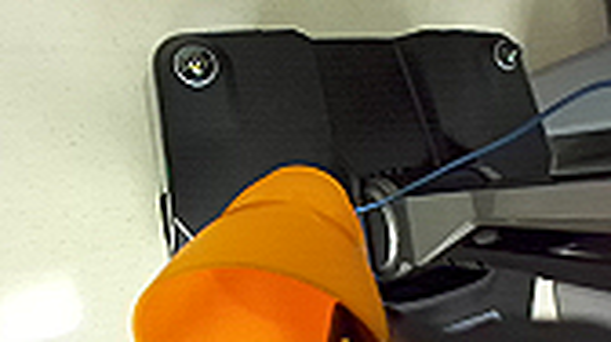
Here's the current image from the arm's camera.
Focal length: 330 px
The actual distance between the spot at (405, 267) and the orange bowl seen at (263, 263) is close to 32.8 centimetres.
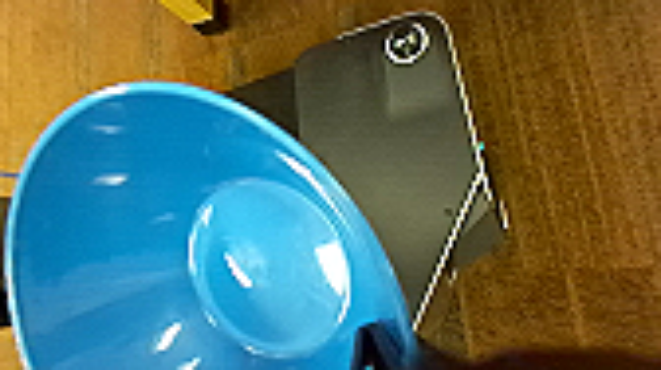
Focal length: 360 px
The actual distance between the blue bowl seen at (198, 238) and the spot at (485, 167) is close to 35.7 centimetres.
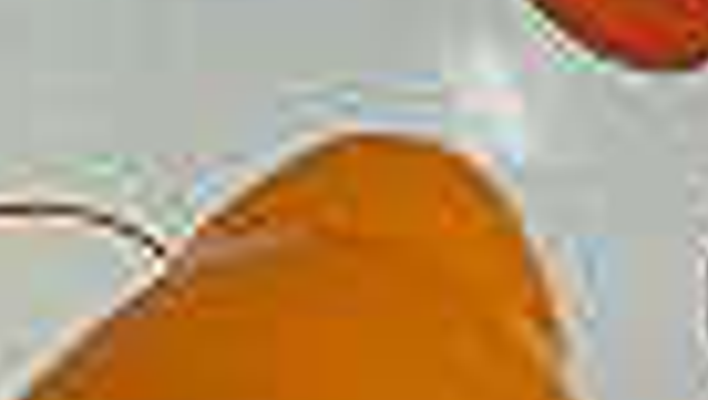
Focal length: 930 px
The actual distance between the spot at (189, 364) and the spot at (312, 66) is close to 31.0 centimetres.
